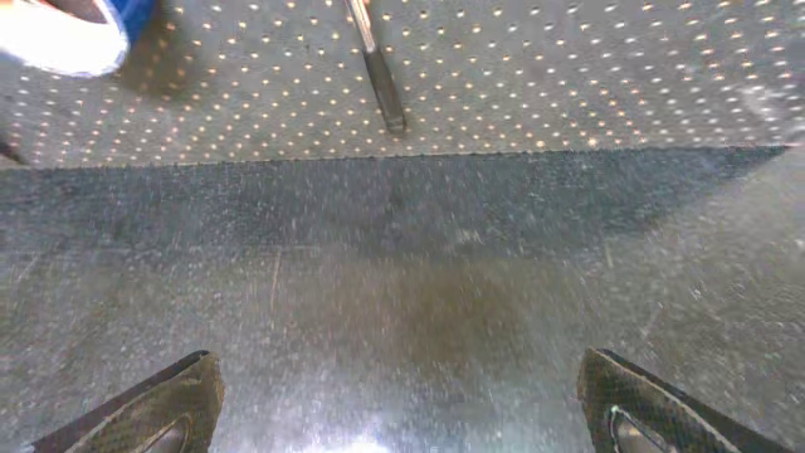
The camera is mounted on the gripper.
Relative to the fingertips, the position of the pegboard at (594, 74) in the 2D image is higher.
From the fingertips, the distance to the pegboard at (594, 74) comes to 0.32 metres.
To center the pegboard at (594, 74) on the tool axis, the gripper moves 0.15 metres to the right and 0.03 metres up.
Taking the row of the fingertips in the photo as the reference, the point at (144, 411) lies below it.
